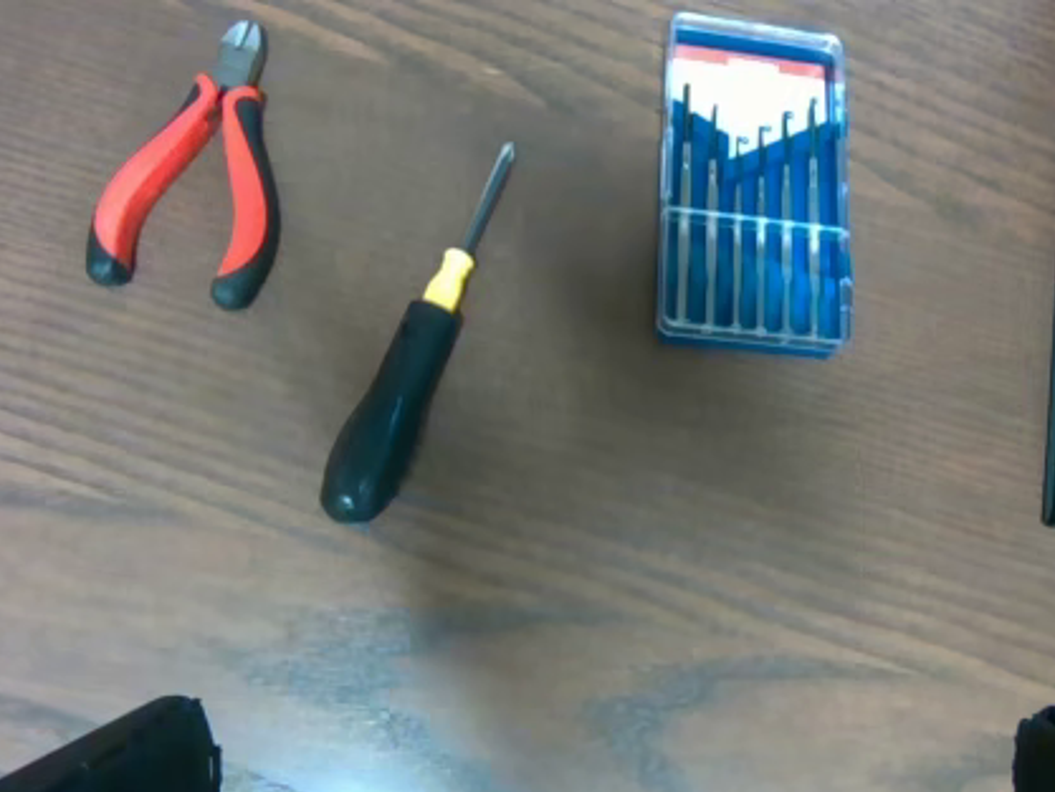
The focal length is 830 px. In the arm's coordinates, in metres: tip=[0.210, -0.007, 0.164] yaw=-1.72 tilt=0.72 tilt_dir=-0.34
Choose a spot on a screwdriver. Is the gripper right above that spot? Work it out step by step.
Screwdriver: at (373, 451)
Spot straight below the gripper: (524, 694)
Gap right in the picture ≈ -0.052 m
Gap up in the picture ≈ 0.074 m
Picture right, in the arm's axes = (cos(yaw), sin(yaw)) = (cos(-1.72), sin(-1.72)) = (-0.149, -0.989)
Picture up, in the arm's axes = (-sin(yaw), cos(yaw)) = (0.989, -0.149)
Move = gap right * picture right + gap up * picture up = -0.052 * (-0.149, -0.989) + 0.074 * (0.989, -0.149) = (0.081, 0.040) m
Target = tip + move = (0.210, -0.007) + (0.081, 0.040) = (0.291, 0.033) m
Length of the move = sqrt(0.081^2 + 0.040^2) = 0.090 m
Lined up (within 0.02 m)? 0.090 >= 0.02, so no
